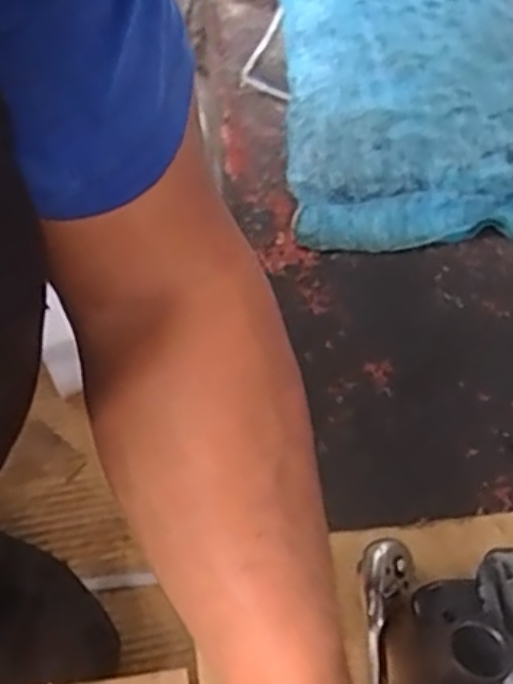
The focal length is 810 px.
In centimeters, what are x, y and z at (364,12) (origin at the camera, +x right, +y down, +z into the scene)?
(10.5, -32.0, 81.8)

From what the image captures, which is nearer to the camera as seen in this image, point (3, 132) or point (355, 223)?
point (3, 132)

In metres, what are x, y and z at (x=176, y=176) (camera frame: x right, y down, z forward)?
(-0.031, -0.063, 0.317)

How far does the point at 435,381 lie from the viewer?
62.2cm

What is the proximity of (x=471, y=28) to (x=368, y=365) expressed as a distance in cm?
38.9

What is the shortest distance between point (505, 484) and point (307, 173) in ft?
1.07

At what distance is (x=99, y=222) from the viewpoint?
303 millimetres

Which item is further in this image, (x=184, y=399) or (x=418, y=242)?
(x=418, y=242)

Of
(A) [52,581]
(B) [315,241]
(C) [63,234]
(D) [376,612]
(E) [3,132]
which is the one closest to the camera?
(E) [3,132]

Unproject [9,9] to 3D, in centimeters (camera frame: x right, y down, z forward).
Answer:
(-7.2, -9.6, 24.2)

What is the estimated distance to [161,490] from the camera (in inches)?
13.71

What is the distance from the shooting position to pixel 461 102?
75.3 centimetres

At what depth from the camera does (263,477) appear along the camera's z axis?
344 millimetres

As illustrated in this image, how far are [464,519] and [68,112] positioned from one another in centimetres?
38.7

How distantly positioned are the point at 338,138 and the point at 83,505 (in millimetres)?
387

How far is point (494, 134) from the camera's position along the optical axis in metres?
0.73

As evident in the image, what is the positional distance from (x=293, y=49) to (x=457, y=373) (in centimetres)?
38.9

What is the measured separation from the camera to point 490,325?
0.66 metres

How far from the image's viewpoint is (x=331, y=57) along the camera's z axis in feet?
2.60

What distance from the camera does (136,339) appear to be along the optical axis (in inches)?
13.35

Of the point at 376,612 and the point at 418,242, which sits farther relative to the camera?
the point at 418,242

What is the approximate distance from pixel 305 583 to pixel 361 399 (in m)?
0.28

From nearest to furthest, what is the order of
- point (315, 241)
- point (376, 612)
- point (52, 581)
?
point (376, 612) < point (52, 581) < point (315, 241)
